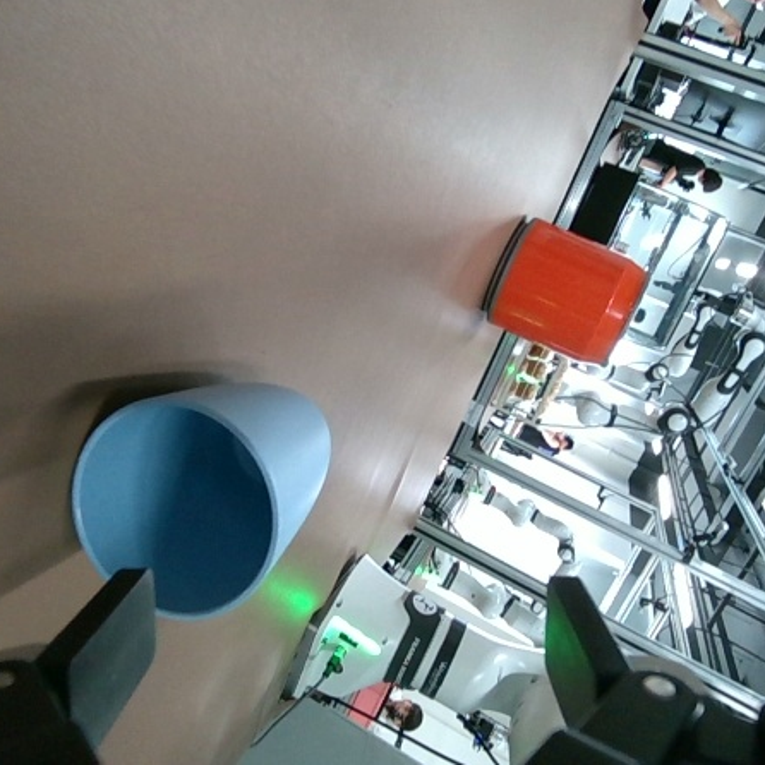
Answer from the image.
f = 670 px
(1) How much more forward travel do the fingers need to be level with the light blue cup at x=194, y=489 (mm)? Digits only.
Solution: 127
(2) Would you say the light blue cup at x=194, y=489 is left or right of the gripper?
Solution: left
